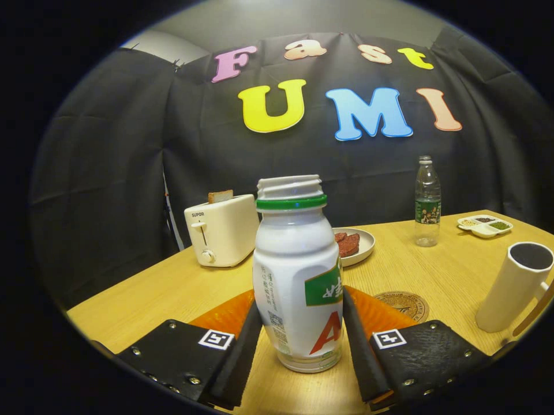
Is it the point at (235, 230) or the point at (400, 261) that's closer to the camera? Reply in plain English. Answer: Of the point at (235, 230) and the point at (400, 261), the camera is closer to the point at (400, 261).
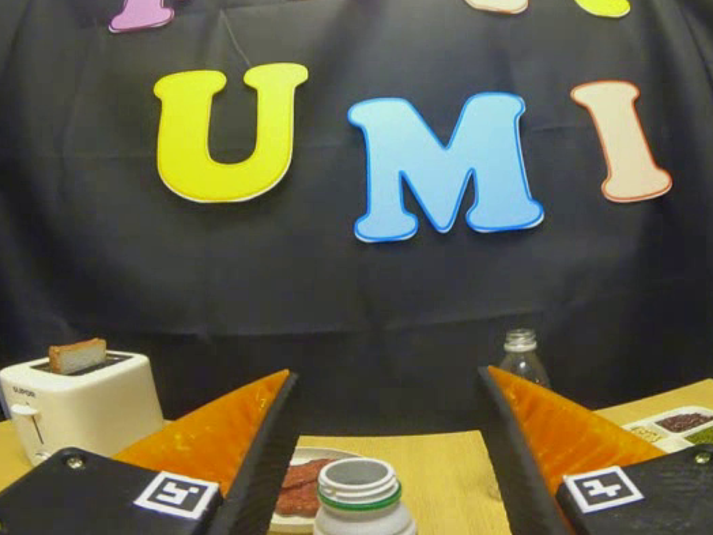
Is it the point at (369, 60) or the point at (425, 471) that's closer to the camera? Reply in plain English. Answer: Of the point at (369, 60) and the point at (425, 471), the camera is closer to the point at (425, 471).
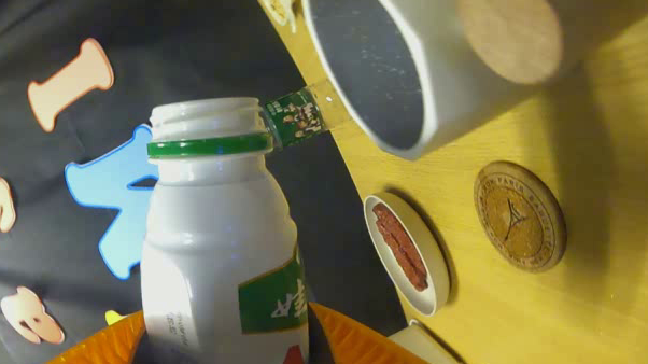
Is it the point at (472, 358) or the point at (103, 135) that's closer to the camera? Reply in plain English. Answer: Of the point at (472, 358) and the point at (103, 135), the camera is closer to the point at (472, 358).
